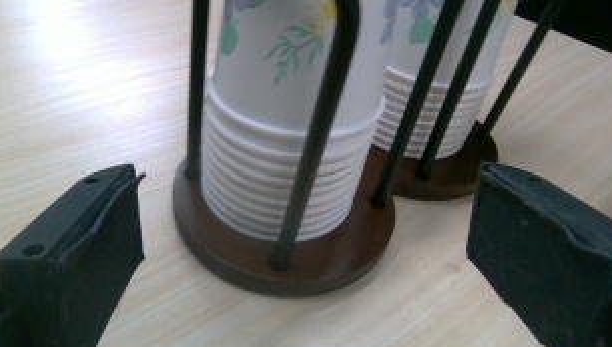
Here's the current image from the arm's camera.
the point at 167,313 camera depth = 0.165 metres
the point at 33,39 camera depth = 0.307 metres
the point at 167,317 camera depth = 0.164 metres
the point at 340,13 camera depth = 0.106 metres
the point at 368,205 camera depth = 0.213 metres
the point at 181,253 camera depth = 0.188 metres
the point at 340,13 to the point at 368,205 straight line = 0.122 metres
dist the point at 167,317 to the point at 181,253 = 0.031 metres
